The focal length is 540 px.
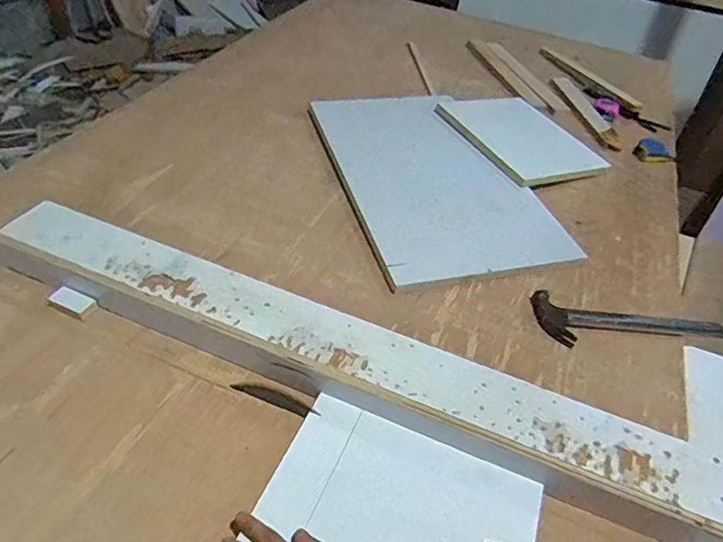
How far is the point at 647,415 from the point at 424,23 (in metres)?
1.285

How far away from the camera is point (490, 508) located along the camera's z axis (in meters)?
0.604

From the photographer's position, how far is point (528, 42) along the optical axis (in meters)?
1.615

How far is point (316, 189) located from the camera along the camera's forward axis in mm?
1040

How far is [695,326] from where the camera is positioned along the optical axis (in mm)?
840

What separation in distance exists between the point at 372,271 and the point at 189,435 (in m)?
0.388

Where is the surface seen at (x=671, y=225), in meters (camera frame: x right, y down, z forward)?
(0.604, -0.089, 1.041)

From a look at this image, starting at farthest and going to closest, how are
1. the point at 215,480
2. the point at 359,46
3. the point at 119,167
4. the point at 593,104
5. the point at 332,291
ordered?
1. the point at 359,46
2. the point at 593,104
3. the point at 119,167
4. the point at 332,291
5. the point at 215,480

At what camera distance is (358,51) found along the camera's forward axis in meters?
1.567

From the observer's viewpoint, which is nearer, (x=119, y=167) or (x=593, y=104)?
(x=119, y=167)

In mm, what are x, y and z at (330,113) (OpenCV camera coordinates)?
(-70, -359, 1223)

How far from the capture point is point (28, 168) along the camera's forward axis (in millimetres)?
1003

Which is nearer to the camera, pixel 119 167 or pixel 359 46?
pixel 119 167

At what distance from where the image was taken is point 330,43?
1554mm

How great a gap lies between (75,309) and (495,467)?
1.993ft

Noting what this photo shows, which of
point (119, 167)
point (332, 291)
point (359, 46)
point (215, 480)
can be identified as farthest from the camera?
point (359, 46)

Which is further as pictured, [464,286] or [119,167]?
[119,167]

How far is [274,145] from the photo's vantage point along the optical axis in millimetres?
1167

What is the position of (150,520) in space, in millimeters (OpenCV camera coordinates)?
(-230, 272, 583)

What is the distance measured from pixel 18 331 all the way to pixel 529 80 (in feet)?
4.419

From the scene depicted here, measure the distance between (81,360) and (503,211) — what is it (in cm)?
74.4

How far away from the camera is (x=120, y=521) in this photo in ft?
1.902

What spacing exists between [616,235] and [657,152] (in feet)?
1.095
